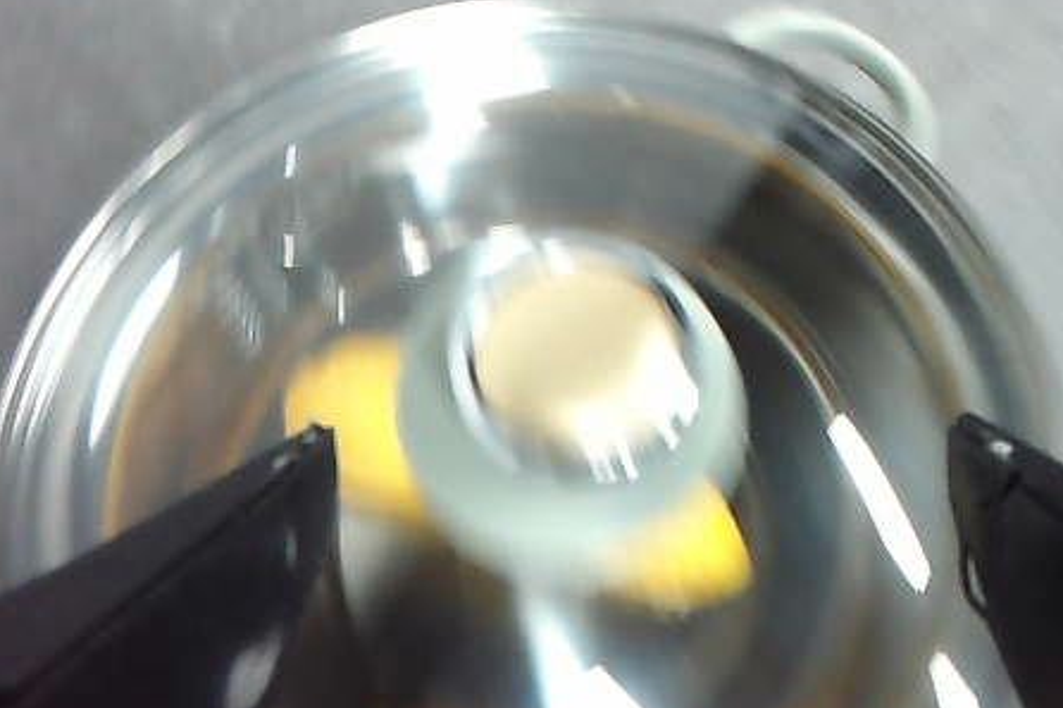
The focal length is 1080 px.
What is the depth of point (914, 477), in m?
0.303
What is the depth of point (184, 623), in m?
0.097
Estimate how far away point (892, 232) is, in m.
0.293
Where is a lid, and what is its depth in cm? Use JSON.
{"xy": [639, 325], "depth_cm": 20.3}
